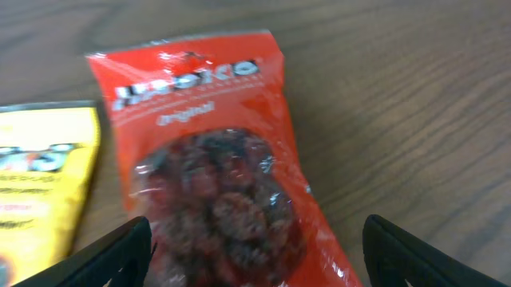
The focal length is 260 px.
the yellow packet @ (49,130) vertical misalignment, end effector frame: Up: 1.5 cm.
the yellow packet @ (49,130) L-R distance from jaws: Left: 11.9 cm.
